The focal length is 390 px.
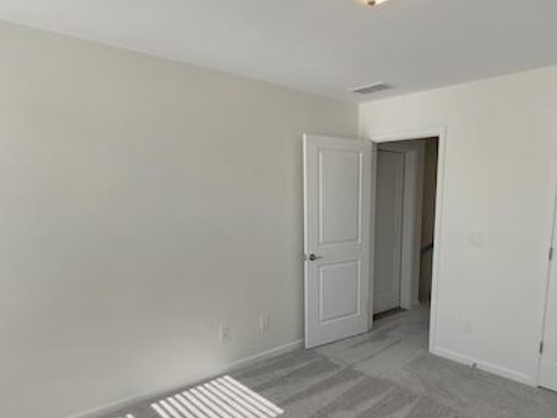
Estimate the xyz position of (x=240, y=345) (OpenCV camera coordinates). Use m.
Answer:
(-0.31, 1.17, 3.29)

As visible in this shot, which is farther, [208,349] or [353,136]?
[353,136]

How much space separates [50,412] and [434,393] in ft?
8.37

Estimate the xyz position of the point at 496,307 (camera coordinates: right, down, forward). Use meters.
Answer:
(1.79, 0.80, 2.89)

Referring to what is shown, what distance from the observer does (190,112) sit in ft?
10.00

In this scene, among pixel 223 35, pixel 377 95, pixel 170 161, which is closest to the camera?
pixel 223 35

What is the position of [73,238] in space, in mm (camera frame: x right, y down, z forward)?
(-1210, 206, 2609)

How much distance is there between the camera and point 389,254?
488 centimetres

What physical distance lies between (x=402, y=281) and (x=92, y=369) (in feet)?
12.1

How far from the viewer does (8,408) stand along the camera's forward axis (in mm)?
2416

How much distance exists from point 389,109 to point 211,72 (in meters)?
1.66

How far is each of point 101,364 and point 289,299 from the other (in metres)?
1.57

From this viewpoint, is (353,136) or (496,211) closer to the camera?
(496,211)

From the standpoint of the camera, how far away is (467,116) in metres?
3.11

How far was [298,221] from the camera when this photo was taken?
12.0 feet

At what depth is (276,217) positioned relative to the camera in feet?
11.5

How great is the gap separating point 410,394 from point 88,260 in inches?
93.4

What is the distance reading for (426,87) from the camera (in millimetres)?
3341

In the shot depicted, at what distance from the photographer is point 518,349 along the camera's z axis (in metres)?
2.73

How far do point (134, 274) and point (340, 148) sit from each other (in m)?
2.08

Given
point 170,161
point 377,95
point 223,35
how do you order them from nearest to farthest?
point 223,35
point 170,161
point 377,95

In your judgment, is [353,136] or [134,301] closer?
[134,301]

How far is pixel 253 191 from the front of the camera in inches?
132
